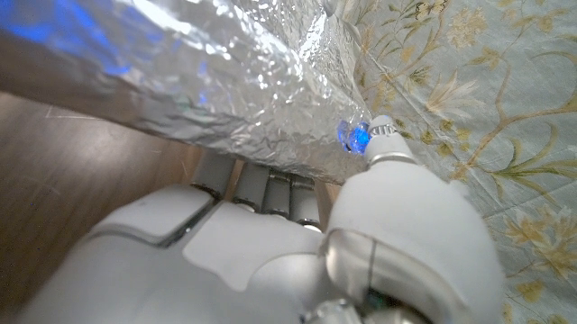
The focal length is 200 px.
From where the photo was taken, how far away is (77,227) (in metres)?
0.111

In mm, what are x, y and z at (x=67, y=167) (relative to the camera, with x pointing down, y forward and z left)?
(-1, 122, 137)

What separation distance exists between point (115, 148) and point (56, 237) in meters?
0.063

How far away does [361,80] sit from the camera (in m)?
0.692

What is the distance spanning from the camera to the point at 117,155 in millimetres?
143

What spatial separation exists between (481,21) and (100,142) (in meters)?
0.691

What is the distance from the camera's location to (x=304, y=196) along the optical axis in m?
0.115

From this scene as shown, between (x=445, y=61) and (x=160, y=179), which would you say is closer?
(x=160, y=179)

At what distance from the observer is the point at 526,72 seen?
1.247ft

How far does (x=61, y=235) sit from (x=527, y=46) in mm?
682

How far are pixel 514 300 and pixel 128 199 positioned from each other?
22.81 inches

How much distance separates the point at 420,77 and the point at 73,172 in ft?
2.158

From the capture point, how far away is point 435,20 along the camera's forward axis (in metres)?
0.515

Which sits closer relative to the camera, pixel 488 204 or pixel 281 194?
pixel 281 194

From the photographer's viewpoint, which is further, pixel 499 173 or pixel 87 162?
pixel 499 173

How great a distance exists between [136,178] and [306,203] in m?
0.124

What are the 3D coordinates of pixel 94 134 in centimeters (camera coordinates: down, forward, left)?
(-2.2, 14.2, 14.0)

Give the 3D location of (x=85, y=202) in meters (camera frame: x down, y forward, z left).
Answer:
(0.018, 0.118, 0.123)

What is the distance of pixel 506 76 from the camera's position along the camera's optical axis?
40.0 cm

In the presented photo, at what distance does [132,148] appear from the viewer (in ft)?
0.501

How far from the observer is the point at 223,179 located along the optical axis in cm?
9.8

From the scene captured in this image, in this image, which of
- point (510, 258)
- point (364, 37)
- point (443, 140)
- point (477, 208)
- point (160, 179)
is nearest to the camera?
point (160, 179)

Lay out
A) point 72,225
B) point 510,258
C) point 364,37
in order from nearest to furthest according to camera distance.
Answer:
point 72,225 → point 510,258 → point 364,37
